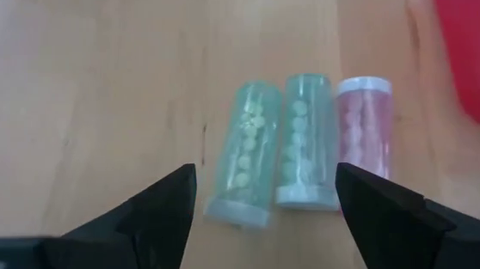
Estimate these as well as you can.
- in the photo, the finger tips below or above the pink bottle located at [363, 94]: below
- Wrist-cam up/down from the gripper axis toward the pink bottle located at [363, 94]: up
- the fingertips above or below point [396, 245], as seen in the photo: above
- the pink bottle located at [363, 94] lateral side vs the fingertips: right
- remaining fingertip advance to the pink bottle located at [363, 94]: 35 millimetres
